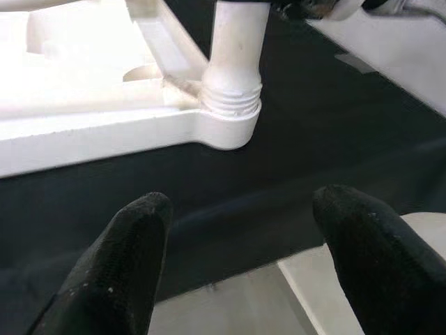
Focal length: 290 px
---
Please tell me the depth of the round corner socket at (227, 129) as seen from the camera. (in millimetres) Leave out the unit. 233
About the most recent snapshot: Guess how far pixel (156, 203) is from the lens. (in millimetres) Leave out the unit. 89
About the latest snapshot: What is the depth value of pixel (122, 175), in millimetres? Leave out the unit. 219
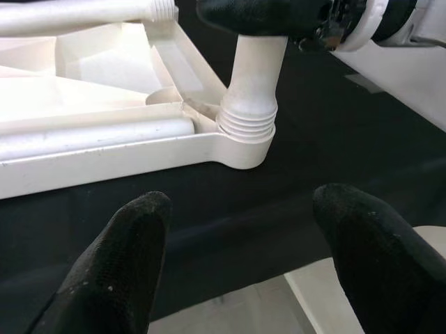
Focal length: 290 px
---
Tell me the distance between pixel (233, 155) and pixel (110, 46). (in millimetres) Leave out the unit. 241
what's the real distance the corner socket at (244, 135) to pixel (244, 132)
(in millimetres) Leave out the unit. 4
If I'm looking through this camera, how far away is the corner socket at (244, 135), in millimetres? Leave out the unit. 230
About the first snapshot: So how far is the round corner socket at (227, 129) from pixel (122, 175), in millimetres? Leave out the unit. 91
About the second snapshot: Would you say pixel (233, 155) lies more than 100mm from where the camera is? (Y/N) Y
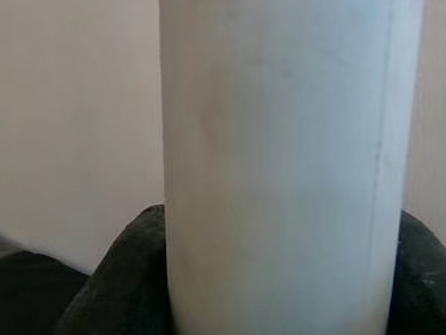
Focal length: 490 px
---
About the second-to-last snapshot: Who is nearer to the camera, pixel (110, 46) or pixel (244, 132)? pixel (244, 132)
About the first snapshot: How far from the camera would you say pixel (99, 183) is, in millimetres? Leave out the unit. 211
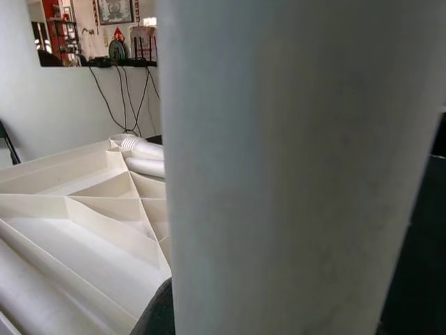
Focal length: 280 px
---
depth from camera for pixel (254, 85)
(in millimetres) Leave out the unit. 45
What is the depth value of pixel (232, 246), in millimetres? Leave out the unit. 58
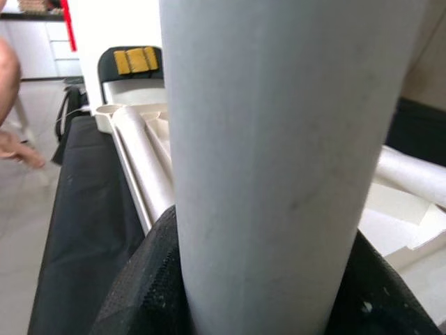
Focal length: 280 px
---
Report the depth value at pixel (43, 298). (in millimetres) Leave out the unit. 200
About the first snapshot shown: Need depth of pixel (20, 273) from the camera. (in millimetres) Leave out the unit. 171
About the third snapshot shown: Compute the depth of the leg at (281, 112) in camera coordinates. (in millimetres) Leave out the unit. 56
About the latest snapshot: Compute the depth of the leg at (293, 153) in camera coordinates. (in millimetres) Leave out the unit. 50
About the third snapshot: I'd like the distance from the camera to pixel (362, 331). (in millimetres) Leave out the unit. 64
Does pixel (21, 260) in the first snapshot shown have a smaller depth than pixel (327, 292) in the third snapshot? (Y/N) N
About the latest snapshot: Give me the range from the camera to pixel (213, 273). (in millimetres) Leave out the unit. 54
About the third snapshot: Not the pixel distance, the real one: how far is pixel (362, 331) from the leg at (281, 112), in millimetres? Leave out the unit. 31
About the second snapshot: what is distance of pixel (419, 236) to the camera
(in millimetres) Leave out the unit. 65
